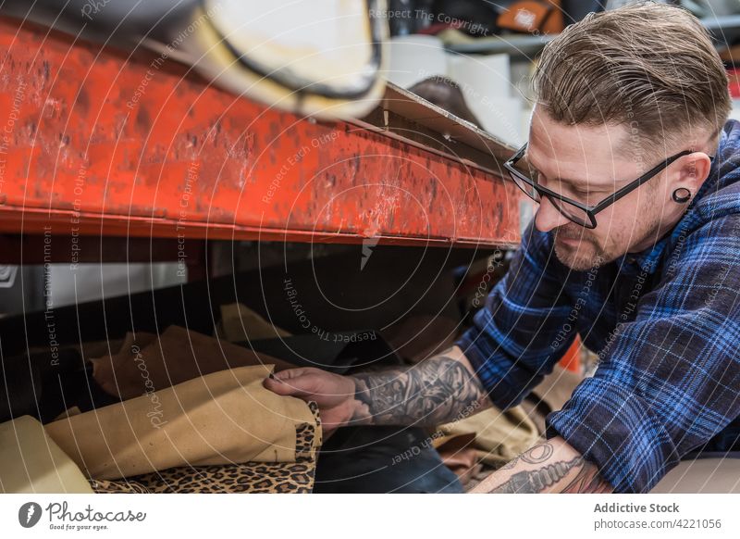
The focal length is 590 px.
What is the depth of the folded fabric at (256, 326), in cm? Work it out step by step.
Opposite edges: (219, 336), (285, 330)
True span ≈ 8.7 cm
Span in the image = √((285 − 219)² + (336 − 330)²) = 66 px
Depth = focal length × true span / span in the image = 590 × 8.7 / 66 = 77.8 cm
